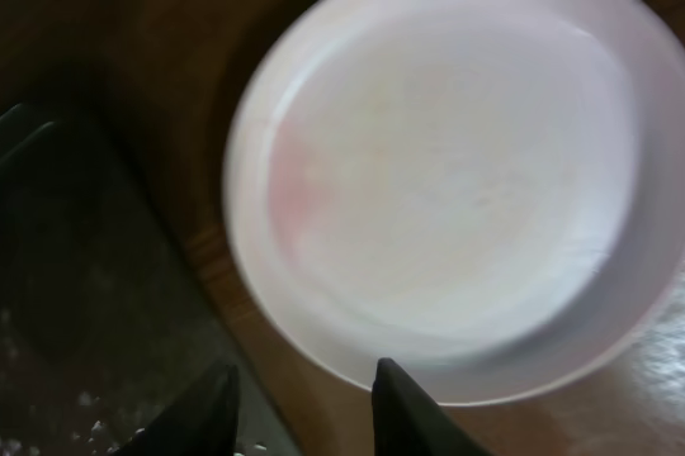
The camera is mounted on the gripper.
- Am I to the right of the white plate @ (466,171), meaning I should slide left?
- no
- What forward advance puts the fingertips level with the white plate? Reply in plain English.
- 11.1 cm.
